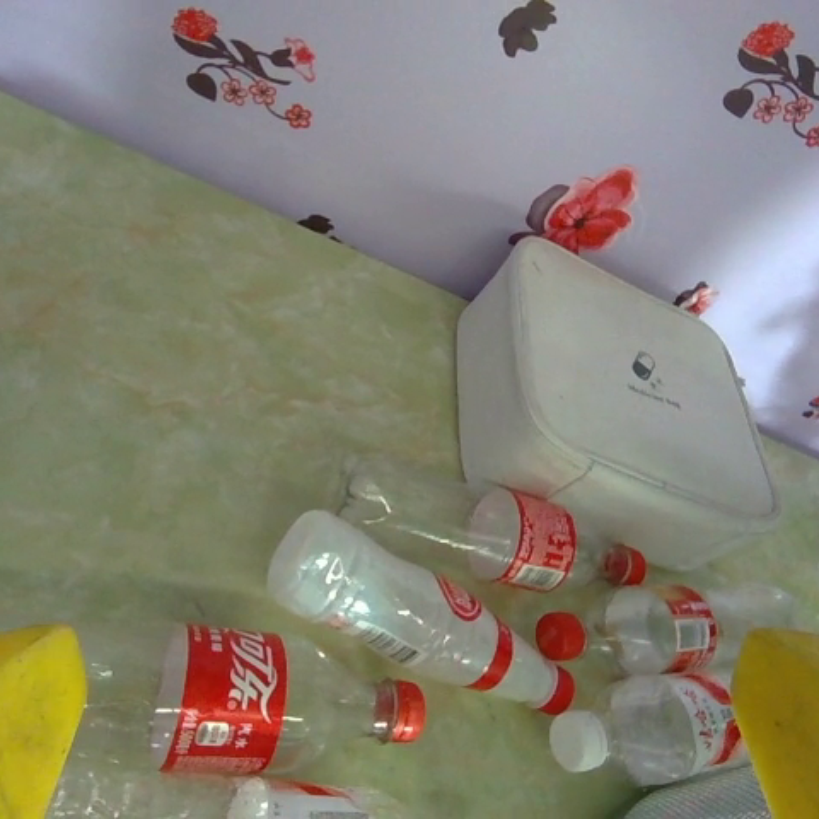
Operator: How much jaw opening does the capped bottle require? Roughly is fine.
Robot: Around 53 mm across.
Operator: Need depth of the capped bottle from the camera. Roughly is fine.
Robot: Its depth is about 366 mm.
